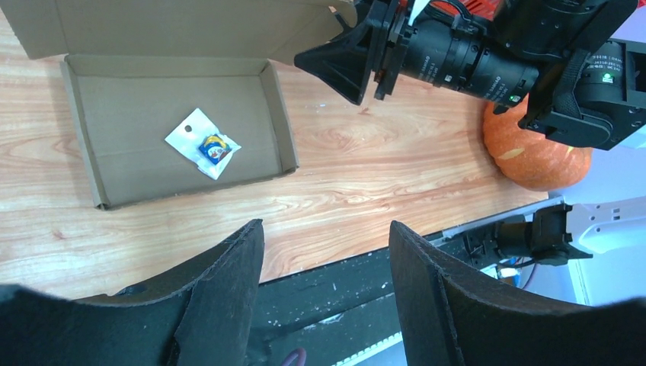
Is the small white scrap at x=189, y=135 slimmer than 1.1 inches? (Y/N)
N.

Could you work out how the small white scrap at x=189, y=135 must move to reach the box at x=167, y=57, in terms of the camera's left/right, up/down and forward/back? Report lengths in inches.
Left 0.2 inches; up 2.7 inches; back 1.5 inches.

